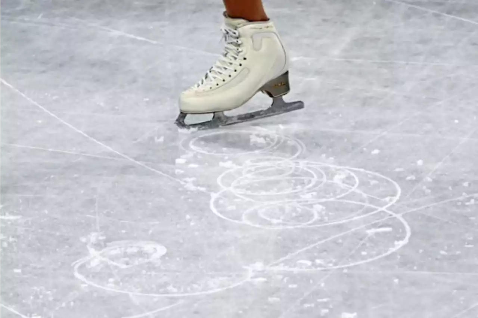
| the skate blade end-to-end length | 0.27 meters |
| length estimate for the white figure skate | 0.27 meters |
